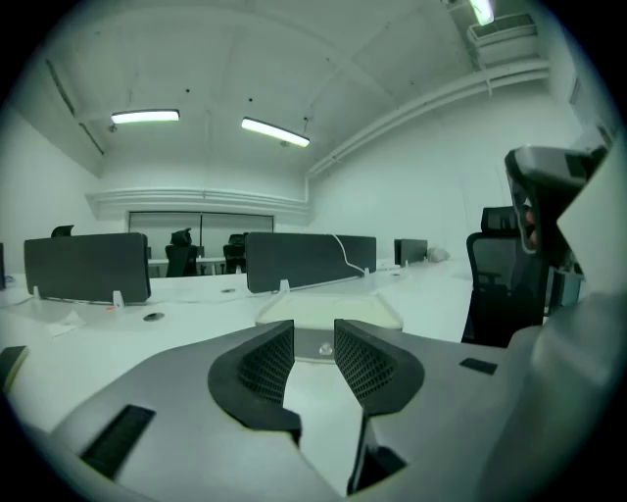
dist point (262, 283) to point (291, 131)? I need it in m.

2.586 m or so.

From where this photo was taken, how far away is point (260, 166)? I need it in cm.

311.3 cm or so.

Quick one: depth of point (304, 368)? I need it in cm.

Its depth is about 19.9 cm.

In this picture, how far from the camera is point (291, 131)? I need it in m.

Its depth is about 2.065 m.

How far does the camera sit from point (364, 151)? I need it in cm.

It's roughly 251.0 cm from the lens.

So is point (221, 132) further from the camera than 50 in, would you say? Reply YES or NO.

YES

